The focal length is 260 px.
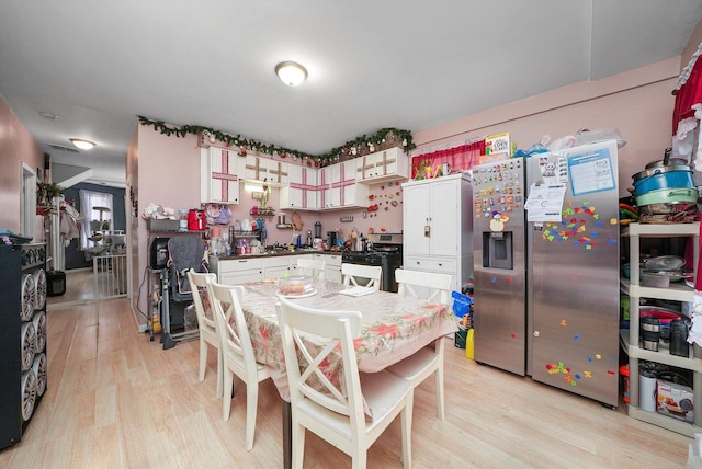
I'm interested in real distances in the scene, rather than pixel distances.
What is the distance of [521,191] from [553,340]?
1211 mm

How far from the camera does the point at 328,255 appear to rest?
4254 mm

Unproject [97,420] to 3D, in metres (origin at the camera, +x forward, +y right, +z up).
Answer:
(1.72, -1.68, -1.23)

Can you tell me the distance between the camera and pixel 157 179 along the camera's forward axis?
132 inches

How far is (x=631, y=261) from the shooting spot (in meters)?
1.73

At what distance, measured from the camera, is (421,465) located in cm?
137

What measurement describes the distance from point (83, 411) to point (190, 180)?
272 cm

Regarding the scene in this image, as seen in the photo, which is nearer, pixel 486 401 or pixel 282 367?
pixel 282 367

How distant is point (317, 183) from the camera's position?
4941 mm

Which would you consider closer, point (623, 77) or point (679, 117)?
point (679, 117)

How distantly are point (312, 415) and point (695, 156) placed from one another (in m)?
2.71

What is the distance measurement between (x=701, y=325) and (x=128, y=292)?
264 inches

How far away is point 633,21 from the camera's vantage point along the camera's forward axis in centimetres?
183

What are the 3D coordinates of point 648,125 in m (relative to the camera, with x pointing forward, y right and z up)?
(2.31, 2.65, 0.97)

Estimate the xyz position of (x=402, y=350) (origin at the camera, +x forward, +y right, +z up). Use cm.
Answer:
(125, 24, -55)

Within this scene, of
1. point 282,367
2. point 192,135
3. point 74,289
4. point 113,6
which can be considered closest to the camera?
point 282,367

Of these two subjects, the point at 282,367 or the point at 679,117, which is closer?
the point at 282,367

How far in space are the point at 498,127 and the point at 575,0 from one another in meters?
1.51

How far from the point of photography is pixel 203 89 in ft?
8.75

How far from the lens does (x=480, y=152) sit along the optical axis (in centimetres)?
323

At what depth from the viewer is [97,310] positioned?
417 centimetres

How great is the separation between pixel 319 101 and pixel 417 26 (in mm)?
1353

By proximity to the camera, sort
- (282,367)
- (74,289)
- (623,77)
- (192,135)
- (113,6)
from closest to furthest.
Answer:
(282,367) < (113,6) < (623,77) < (192,135) < (74,289)
